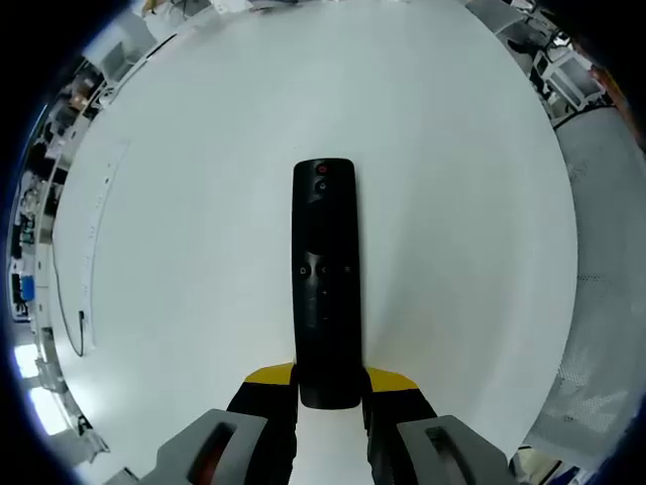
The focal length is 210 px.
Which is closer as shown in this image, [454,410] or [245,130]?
[454,410]

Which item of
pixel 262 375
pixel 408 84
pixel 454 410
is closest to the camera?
pixel 262 375

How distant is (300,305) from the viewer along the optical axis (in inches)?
4.27

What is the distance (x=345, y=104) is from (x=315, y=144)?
4.7 centimetres

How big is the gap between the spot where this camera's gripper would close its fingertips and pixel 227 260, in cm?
8.5

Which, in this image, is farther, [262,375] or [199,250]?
[199,250]

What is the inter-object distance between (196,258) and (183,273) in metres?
0.018

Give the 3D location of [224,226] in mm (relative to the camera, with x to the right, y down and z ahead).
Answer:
(-75, -23, 131)

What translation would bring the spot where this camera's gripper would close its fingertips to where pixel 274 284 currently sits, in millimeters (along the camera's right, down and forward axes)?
(-34, -36, 2)

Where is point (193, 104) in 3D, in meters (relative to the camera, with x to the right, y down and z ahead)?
(-0.152, -0.169, 0.145)

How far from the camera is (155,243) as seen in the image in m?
0.134

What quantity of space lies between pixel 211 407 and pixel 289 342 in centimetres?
10.0

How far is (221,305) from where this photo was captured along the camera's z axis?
0.127 m

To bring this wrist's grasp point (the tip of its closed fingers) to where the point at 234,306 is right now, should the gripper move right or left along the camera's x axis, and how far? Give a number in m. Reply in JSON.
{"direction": "left", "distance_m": 0.062}

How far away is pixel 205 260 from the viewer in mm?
130

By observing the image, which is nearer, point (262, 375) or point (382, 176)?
point (262, 375)

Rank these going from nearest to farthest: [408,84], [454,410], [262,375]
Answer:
[262,375], [454,410], [408,84]

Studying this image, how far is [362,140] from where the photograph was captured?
0.130 meters

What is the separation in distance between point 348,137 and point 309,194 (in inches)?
2.31

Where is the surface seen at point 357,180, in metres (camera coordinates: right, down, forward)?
(0.015, -0.051, 0.128)

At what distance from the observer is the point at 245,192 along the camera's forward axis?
131mm

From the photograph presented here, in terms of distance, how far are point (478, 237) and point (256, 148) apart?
17.0 centimetres

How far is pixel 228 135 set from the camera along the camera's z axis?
137 millimetres

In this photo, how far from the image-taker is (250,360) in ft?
0.404

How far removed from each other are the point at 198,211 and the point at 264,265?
0.071 metres

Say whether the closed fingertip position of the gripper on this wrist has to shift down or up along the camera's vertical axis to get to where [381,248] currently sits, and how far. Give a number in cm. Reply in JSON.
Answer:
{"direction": "up", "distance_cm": 5.8}

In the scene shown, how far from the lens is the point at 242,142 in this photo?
0.443 feet
